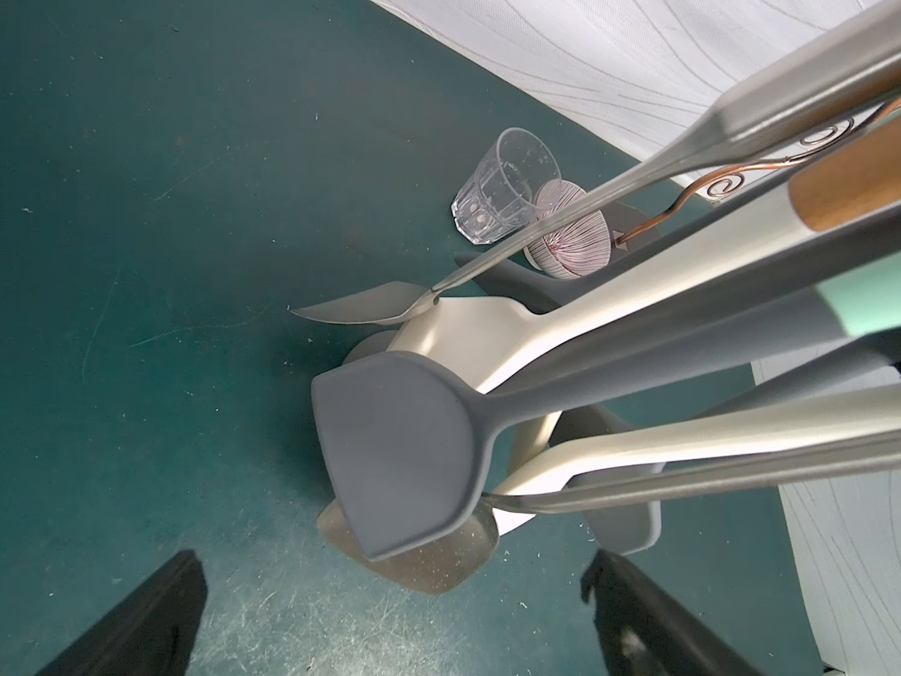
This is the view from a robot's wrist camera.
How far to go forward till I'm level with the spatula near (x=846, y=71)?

4.4 centimetres

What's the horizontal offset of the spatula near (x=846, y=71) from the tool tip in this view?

10.0 centimetres to the right

